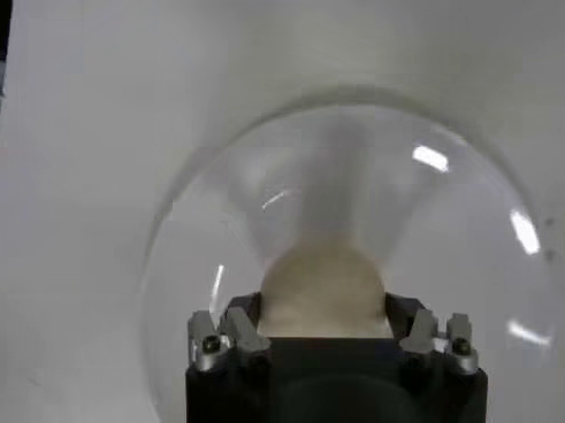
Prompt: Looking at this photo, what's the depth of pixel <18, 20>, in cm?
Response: 28.8 centimetres

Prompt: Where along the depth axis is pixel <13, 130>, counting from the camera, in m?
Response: 0.288 metres

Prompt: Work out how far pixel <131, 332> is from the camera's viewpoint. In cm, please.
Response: 28.9 centimetres

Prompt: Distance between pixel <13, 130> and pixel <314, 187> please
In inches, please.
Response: 8.9 inches

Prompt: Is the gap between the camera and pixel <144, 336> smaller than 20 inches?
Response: yes

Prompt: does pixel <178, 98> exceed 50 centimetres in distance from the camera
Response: no

